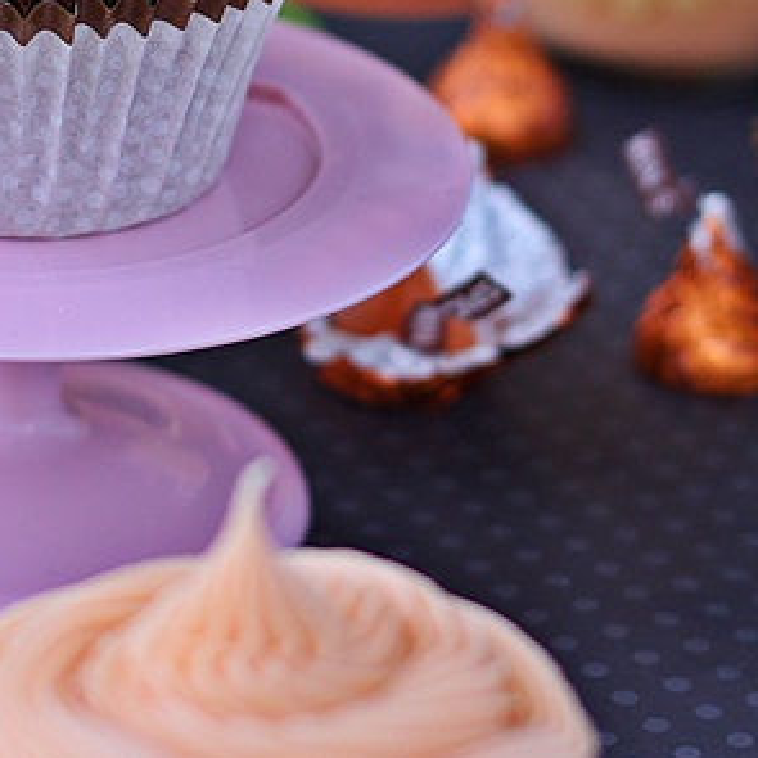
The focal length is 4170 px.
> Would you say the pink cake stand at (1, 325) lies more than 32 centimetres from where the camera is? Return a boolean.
true
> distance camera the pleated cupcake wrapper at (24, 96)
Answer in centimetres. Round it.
49 centimetres
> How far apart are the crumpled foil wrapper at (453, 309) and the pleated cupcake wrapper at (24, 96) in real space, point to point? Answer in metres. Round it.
0.09 metres
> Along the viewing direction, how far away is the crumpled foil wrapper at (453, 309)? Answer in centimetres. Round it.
55 centimetres
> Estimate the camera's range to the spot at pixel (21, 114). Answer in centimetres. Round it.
49 centimetres
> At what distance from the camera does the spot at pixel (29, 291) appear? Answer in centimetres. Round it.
48 centimetres
